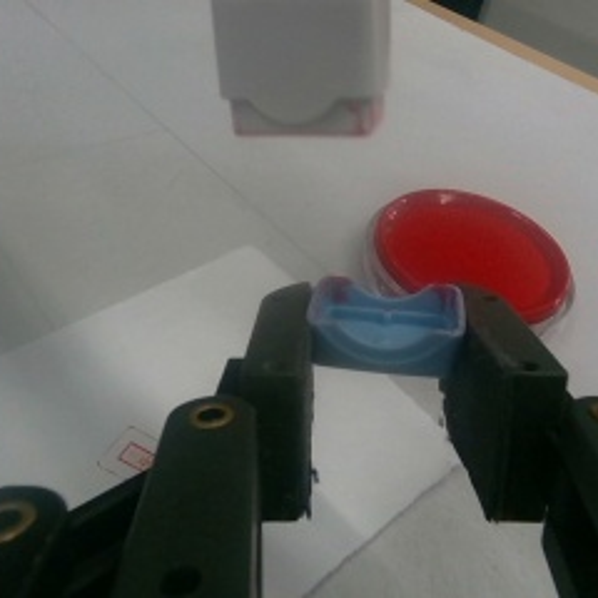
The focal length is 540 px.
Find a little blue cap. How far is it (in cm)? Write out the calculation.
Location: (384, 327)
Endpoints: (309, 322), (463, 332)
Span in pixels = sqrt((463 - 309)**2 + (332 - 322)**2) = 154 px
Physical span ~ 2.3 cm
Depth = focal length * physical span / span in pixels = 540 * 2.3 / 154 = 8.1 cm
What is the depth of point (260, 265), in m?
0.199
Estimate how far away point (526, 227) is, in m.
0.218
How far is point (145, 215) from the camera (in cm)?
21.1
